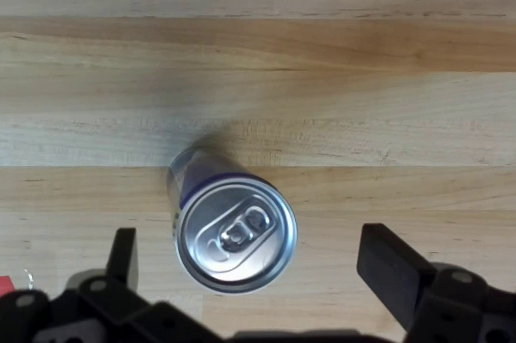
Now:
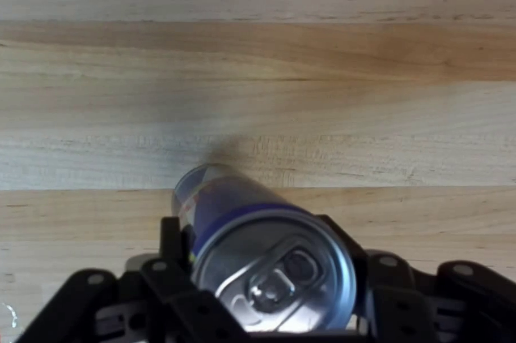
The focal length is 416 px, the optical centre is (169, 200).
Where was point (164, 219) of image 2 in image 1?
moved
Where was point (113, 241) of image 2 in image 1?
[118, 213]
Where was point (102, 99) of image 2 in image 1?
[109, 86]
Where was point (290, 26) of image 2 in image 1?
[276, 22]
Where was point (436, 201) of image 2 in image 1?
[409, 180]
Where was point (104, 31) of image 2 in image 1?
[111, 26]
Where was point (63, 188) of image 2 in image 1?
[75, 165]
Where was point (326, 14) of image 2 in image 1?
[309, 11]
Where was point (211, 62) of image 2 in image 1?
[206, 53]
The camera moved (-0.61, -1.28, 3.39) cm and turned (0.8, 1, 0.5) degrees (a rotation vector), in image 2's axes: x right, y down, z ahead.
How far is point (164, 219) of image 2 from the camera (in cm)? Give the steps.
Match in image 1: it moved, so can't triangulate
Depth by eye ≈ 16.1 cm
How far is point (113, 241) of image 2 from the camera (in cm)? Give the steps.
Match in image 1: (118, 213)
Lens distortion: small
Corrected for the turn = (118, 213) rotated by (-0.8, -1, -0.5) degrees = (111, 219)
Shift in y = 219 - 241 = -22 px
Pixels from centre = 219 - 200 = 19 px
Depth = (focal length × move down - pixels from centre × move ahead) / shift = (416 × (-1.28) - 19 × 3.39) / (-22) = (-532.48 - 64.41) / (-22) = -596.89 / (-22) = 27.1 cm
